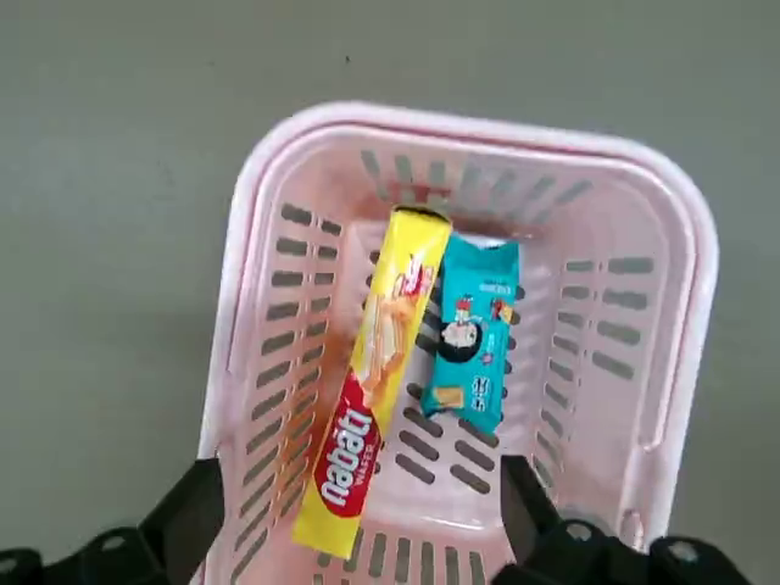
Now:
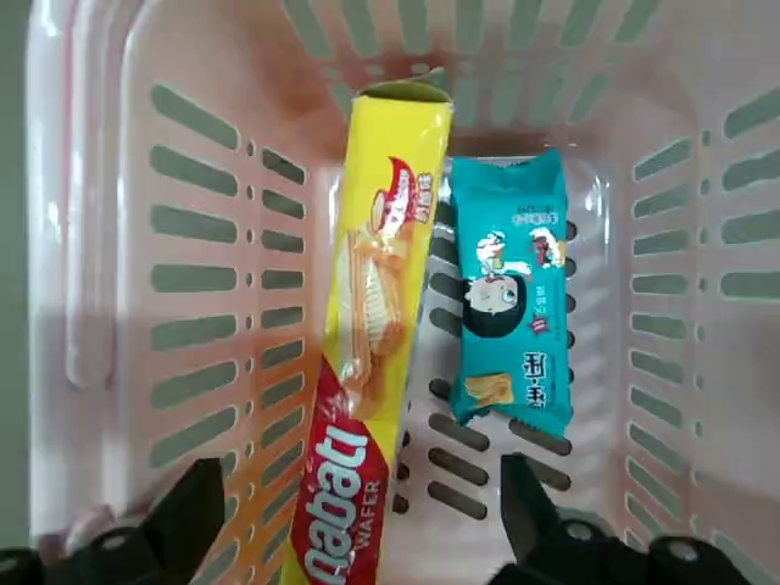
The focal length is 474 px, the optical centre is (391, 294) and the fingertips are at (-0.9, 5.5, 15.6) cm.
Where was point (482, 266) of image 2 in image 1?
[455, 314]
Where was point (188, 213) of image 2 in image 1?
[285, 273]
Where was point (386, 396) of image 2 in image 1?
[386, 395]
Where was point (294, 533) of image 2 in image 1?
[316, 471]
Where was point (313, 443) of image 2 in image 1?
[337, 417]
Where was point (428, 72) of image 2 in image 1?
[440, 200]
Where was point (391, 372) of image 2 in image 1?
[391, 381]
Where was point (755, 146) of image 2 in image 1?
[618, 284]
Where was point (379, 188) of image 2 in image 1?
[401, 272]
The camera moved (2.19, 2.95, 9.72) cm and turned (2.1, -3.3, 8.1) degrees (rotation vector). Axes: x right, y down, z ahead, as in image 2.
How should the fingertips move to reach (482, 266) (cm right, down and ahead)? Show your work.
Same point in image 1: (455, 314)
Lens distortion: small
With the camera's turn undone = (455, 314) rotated by (-2.1, 3.3, -8.1) degrees = (487, 320)
Disparity in y = 320 - 266 = 54 px
Pixels from centre = 320 - 294 = 26 px
Depth = (focal length · move down - pixels from centre · move ahead) / disparity = (474 · 2.95 - 26 · 9.72) / 54 = (1398.3 - 252.72) / 54 = 1145.58 / 54 = 21.2 cm
Right of the camera = (x - centre x) · depth / focal length = (482 - 391) · 21.2 / 474 = 4.1 cm
Down from the camera = (y - centre y) · depth / focal length = (266 - 294) · 21.2 / 474 = -1.3 cm
Offset = (right, down, depth) - fingertips = (4.1, -1.3, 21.2) - (-0.9, 5.5, 15.6) = (5.0, -6.8, 5.6) cm
Between the fingers? no
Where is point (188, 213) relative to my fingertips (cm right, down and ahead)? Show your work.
Same point in image 1: (285, 273)
Lens distortion: small
With the camera's turn undone = (285, 273) rotated by (-2.1, 3.3, -8.1) degrees = (313, 304)
Disparity in x = 313 - 188 = 125 px
Pixels from centre = 313 - 391 = -78 px
Depth = (focal length · move right - pixels from centre · move ahead) / disparity = (474 · 2.19 - (-78) · 9.72) / 125 = (1038.06 - (-758.16)) / 125 = 1796.22 / 125 = 14.4 cm
Right of the camera = (x - centre x) · depth / focal length = (188 - 391) · 14.4 / 474 = -6.2 cm
Down from the camera = (y - centre y) · depth / focal length = (213 - 294) · 14.4 / 474 = -2.5 cm
Offset = (right, down, depth) - fingertips = (-6.2, -2.5, 14.4) - (-0.9, 5.5, 15.6) = (-5.3, -8.0, -1.2) cm
Between the fingers? no
